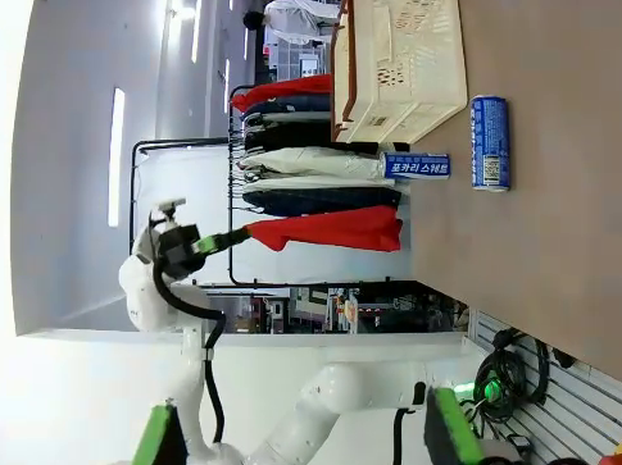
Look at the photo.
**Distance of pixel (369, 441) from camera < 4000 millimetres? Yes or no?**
Yes.

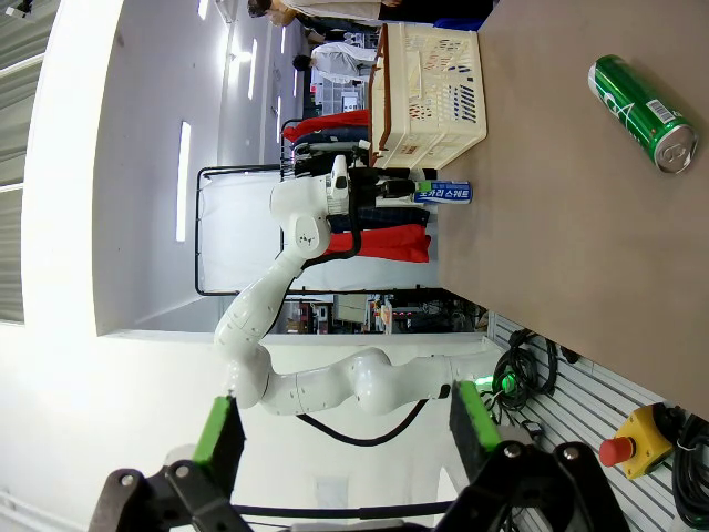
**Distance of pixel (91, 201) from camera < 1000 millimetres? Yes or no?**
No.

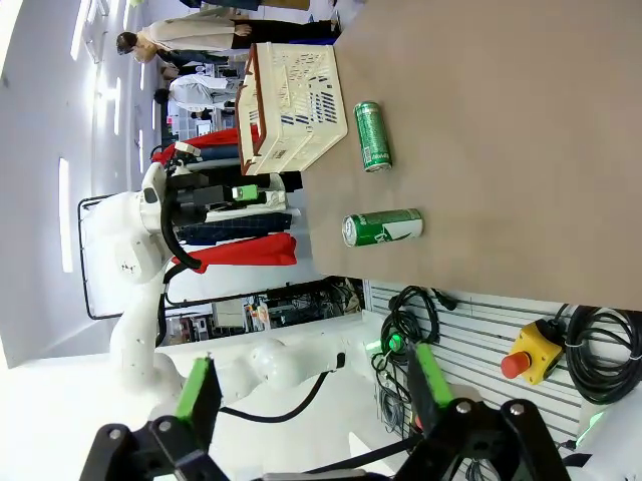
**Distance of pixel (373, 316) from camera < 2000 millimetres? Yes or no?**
Yes.

